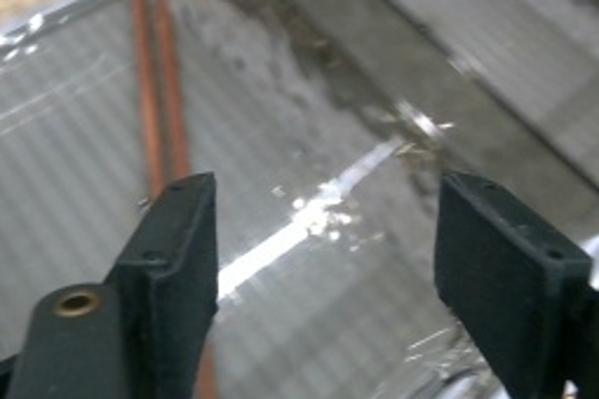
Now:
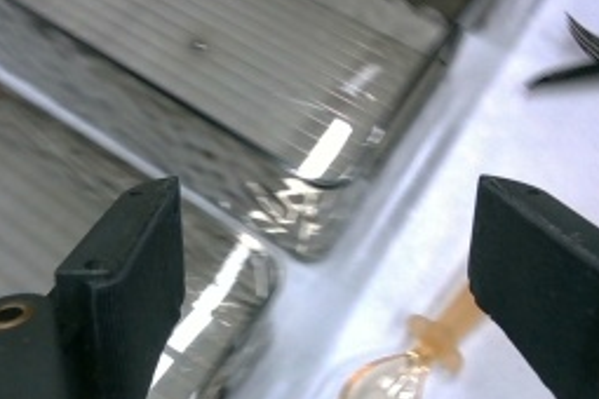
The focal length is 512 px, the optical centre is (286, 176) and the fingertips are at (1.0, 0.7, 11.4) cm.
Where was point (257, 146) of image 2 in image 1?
[548, 142]
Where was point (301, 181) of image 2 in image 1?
out of view
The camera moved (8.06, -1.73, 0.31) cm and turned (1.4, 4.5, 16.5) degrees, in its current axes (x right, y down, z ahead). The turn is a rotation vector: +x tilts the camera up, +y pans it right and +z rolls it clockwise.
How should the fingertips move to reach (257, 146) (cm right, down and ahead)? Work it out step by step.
Match in image 1: (548, 142)
Lens distortion: small
Without the rotation = (548, 142) rotated by (-1.4, -4.5, -16.5) degrees = (481, 91)
Shift in x = 481 − 257 = 224 px
Pixels from centre = 481 − 286 = 195 px
Depth = (focal length × move right − pixels from centre × move ahead) / shift = (512 × 8.06 − 195 × 0.31) / 224 = (4126.72 − 60.45) / 224 = 4066.27 / 224 = 18.2 cm
Right of the camera = (x − centre x) × depth / focal length = (257 − 286) × 18.2 / 512 = -1.0 cm
Down from the camera = (y − centre y) × depth / focal length = (146 − 176) × 18.2 / 512 = -1.1 cm
From the fingertips = (right, down, depth) − fingertips = (-1.0, -1.1, 18.2) − (1.0, 0.7, 11.4) = (-2.0, -1.8, 6.8) cm
Is that point where the fingertips would close? no
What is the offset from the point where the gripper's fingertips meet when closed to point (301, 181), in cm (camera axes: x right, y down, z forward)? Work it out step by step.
Match in image 1: out of view, so can't triangulate
Depth by eye ≈ 16.8 cm
Right of the camera = (x − centre x) × depth / focal length = (301 − 286) × 16.8 / 512 = 0.5 cm
Down from the camera = (y − centre y) × depth / focal length = (181 − 176) × 16.8 / 512 = 0.2 cm
From the fingertips = (right, down, depth) − fingertips = (0.5, 0.2, 16.8) − (1.0, 0.7, 11.4) = (-0.5, -0.5, 5.4) cm
Is that point where the fingertips would close? no
